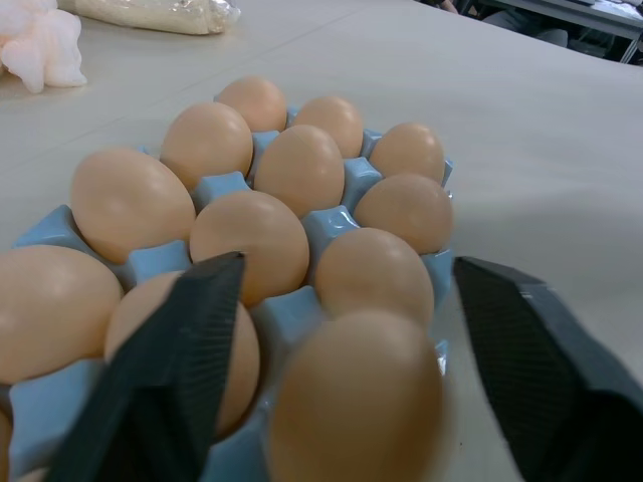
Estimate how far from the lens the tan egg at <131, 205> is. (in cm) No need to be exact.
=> It's about 13 centimetres away.
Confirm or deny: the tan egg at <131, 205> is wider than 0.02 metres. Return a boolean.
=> true
